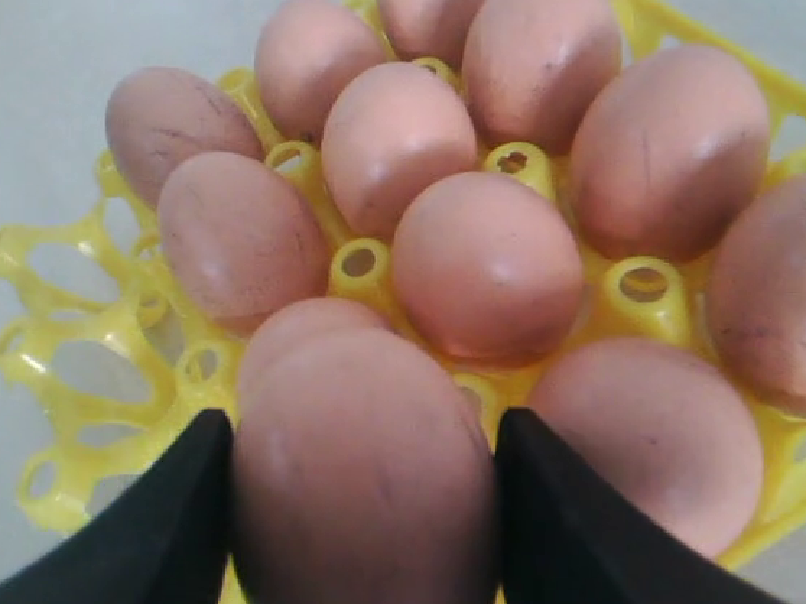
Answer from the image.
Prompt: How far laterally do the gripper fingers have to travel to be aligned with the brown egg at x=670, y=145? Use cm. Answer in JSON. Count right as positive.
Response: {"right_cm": 6}

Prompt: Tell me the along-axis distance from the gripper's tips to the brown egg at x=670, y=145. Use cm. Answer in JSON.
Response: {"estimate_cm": 4}

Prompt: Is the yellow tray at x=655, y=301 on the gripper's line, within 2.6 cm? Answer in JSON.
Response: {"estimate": false}

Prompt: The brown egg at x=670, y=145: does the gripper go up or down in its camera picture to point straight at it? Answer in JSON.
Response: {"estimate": "up"}

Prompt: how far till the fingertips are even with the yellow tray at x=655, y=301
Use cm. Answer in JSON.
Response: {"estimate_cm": 3}

